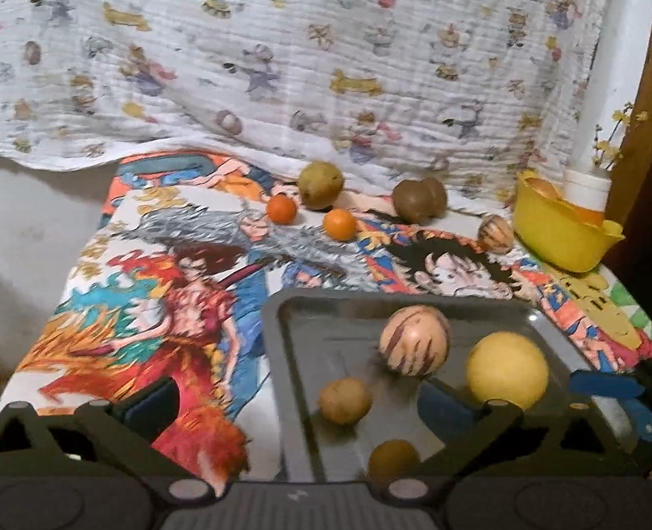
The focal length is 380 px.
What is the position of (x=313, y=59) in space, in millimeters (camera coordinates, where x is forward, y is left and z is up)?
(421, 11, 259)

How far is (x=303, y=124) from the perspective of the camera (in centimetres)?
46.9

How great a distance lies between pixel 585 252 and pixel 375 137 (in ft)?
1.179

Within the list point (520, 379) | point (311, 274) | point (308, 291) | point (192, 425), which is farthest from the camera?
point (311, 274)

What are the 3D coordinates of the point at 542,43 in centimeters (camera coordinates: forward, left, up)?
(44.6, -35.1, 35.9)

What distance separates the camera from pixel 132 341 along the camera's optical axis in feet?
0.692

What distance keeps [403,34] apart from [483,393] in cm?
44.2

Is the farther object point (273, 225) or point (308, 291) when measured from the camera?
point (273, 225)

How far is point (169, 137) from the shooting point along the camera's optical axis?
1.454 ft

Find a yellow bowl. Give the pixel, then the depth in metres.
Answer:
(557, 237), 0.479 metres

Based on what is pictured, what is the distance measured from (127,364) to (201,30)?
0.398 metres

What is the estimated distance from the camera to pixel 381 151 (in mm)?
513

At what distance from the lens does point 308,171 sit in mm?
436

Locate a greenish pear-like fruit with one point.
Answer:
(320, 184)

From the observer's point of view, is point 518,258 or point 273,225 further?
point 518,258

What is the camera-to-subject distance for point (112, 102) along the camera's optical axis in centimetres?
40.3

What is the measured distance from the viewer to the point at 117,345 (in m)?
0.205

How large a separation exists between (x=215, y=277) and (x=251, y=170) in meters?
0.235

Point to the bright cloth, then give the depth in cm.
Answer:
(154, 293), 24.2 cm

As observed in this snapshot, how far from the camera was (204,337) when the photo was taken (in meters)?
0.236
